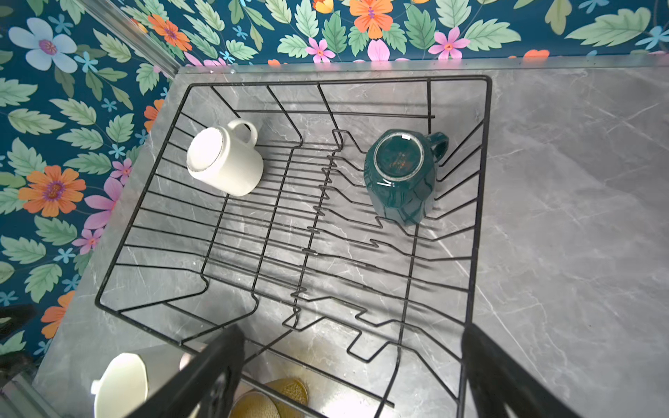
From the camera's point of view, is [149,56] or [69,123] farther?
[149,56]

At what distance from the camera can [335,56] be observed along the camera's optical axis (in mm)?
462

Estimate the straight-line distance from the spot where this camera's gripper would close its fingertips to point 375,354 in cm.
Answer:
24.6

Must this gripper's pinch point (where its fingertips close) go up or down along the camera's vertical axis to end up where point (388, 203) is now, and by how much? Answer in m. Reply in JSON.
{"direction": "up", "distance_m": 0.050}

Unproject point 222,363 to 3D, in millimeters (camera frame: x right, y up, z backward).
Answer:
(-46, -56, -88)

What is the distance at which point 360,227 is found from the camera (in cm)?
35.1

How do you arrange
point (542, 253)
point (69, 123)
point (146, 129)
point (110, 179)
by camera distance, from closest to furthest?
point (542, 253) < point (69, 123) < point (110, 179) < point (146, 129)

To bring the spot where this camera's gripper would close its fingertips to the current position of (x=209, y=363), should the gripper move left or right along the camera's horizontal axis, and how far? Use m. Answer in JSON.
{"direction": "left", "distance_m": 0.048}

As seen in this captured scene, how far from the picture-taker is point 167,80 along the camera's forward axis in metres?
0.660

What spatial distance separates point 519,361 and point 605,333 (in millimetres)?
89

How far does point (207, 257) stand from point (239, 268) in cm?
7.5

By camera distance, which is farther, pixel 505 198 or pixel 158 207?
pixel 158 207

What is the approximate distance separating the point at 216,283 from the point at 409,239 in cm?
33.3

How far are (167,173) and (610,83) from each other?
2.579 ft

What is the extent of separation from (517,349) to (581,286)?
0.096 metres

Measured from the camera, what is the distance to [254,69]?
544mm

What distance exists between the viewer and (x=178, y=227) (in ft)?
1.544

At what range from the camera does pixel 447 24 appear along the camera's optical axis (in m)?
0.353

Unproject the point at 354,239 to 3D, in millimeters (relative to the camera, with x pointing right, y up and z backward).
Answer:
(14, -49, -349)

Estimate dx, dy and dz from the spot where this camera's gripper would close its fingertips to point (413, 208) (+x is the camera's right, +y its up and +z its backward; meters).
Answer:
(0.070, 0.046, -0.146)

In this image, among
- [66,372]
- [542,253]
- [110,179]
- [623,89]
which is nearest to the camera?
[542,253]

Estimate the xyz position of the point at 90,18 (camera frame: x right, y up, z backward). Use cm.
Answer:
(-55.7, 37.5, -51.1)

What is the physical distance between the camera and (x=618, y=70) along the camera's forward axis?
30.8 centimetres

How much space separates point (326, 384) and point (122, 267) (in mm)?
485

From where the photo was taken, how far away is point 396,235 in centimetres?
33.2

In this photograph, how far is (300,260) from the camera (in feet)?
1.201
